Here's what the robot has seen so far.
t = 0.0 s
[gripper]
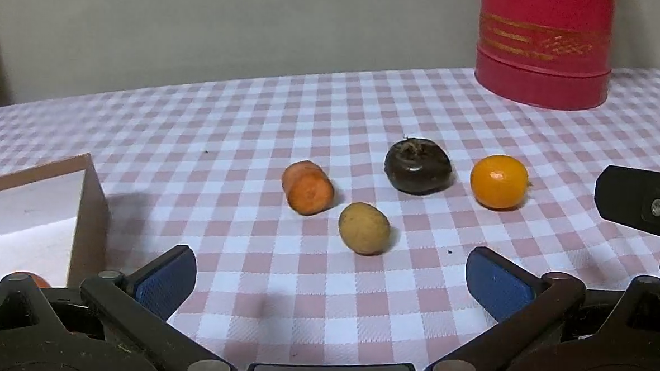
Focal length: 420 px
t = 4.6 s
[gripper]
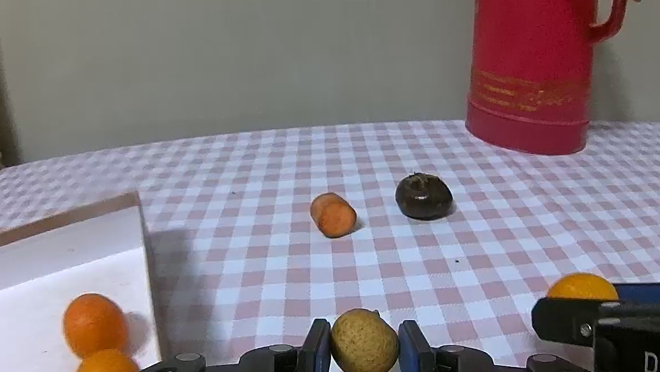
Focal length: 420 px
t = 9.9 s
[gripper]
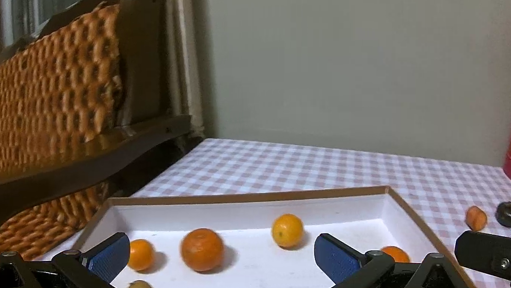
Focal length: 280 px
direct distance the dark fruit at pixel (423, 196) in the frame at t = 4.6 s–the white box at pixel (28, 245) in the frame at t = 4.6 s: 12 inches
